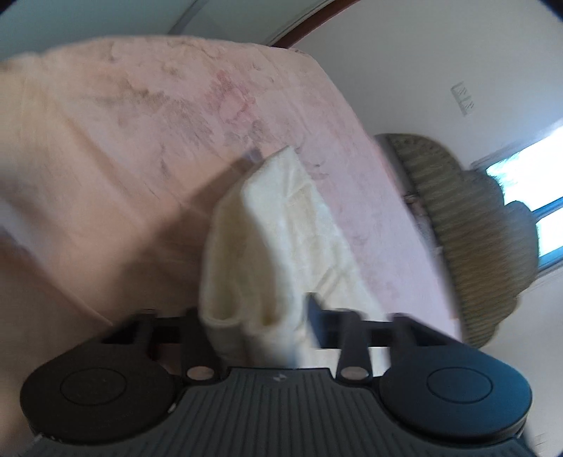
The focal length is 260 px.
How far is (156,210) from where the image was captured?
138 millimetres

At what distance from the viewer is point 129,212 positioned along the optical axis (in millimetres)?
125

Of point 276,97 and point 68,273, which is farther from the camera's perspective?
point 276,97

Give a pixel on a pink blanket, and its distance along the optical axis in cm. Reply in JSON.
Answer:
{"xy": [123, 141], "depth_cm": 13.0}

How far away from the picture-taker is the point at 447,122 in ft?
3.75

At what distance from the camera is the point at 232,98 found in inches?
8.87

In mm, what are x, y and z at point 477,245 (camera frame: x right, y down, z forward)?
(1321, 62, 1392)

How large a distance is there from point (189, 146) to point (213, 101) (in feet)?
0.21

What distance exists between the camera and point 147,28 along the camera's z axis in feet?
1.53

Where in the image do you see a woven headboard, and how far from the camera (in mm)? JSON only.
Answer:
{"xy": [486, 246], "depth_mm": 1361}

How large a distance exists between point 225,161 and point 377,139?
1.42 metres

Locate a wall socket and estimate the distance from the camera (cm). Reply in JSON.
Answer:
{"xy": [463, 98], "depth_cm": 103.3}

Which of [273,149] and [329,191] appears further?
[329,191]

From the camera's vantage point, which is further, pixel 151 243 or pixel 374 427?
pixel 151 243

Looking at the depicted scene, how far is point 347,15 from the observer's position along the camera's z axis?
101.4cm

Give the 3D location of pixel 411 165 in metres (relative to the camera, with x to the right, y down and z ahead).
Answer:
(0.757, -0.407, 1.331)

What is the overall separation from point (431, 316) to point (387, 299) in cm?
34.8

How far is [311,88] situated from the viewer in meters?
0.42

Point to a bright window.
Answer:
[528,169]

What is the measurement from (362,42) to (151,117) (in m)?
1.45

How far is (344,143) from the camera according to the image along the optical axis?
1.480ft
